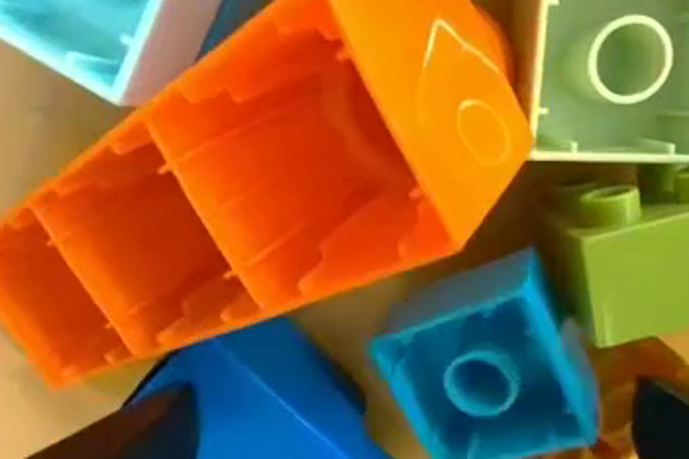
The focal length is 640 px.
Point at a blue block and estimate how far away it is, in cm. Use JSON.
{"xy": [479, 357], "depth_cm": 11.1}
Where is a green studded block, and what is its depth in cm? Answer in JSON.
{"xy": [668, 248], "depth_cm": 10.3}
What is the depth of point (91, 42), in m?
0.08
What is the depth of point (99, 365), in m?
0.12
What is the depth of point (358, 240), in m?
0.09
